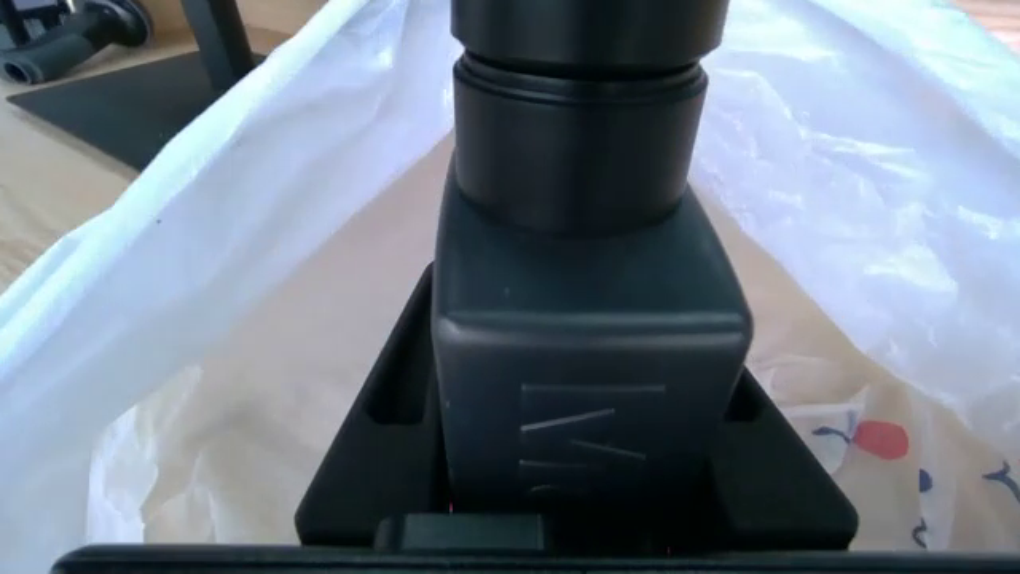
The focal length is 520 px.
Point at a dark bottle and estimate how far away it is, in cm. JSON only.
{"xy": [593, 316], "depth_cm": 5.8}
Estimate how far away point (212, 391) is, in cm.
22.3
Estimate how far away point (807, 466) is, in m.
0.074
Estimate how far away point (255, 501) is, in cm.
18.4
